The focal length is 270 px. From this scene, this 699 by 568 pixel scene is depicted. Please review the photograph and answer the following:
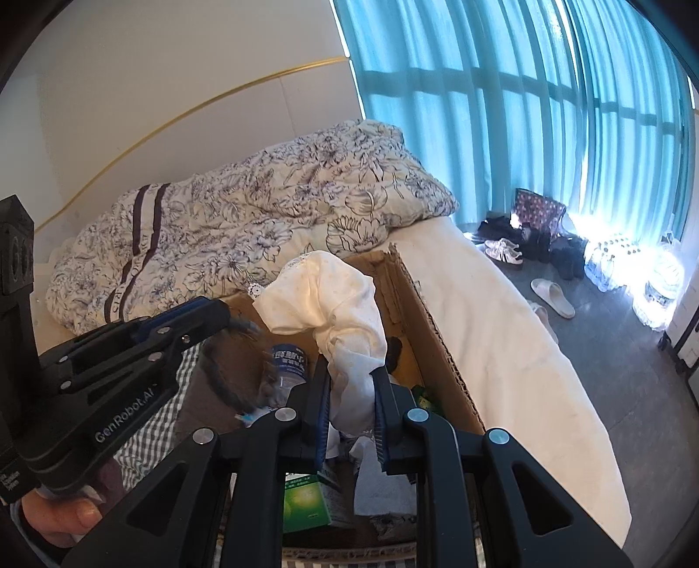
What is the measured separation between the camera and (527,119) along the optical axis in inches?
44.55

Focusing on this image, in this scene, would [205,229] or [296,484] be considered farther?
[205,229]

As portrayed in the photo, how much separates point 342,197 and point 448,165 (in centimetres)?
103.3

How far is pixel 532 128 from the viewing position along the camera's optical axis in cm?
116.8

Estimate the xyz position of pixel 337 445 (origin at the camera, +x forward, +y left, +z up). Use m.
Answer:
(0.242, 0.012, -0.153)

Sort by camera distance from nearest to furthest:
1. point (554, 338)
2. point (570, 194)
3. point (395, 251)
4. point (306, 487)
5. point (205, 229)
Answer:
point (306, 487)
point (395, 251)
point (205, 229)
point (554, 338)
point (570, 194)

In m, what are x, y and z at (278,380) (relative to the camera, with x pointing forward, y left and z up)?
(0.314, 0.088, -0.107)

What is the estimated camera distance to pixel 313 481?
0.609 ft

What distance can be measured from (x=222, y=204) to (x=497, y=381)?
90.1 cm

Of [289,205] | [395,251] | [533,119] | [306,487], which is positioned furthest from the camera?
[533,119]

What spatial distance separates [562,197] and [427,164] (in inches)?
44.14

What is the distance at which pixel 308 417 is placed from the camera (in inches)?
3.08

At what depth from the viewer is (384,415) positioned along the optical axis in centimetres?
8.1

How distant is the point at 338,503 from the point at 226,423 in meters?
0.141

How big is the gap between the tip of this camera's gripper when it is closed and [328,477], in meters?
0.164

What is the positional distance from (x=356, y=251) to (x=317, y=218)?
120 millimetres

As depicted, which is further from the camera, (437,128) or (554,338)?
(437,128)

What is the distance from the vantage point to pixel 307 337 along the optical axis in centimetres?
36.1

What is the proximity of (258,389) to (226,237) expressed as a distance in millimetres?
531

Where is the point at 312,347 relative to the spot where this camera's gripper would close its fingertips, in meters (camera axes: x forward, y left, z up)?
(0.241, 0.052, -0.038)

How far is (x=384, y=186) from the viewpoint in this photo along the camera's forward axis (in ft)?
1.806

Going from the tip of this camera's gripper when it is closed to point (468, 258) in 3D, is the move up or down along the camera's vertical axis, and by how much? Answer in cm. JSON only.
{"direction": "up", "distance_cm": 10.5}

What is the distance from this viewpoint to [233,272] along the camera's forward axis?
0.578 m

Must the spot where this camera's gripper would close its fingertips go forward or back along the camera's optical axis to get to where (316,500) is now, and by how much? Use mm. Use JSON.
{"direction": "forward", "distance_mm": 40}

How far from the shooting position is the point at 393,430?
0.246ft

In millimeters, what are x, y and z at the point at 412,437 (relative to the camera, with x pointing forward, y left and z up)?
(74, -20, -45)

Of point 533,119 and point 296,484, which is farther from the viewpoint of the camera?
point 533,119
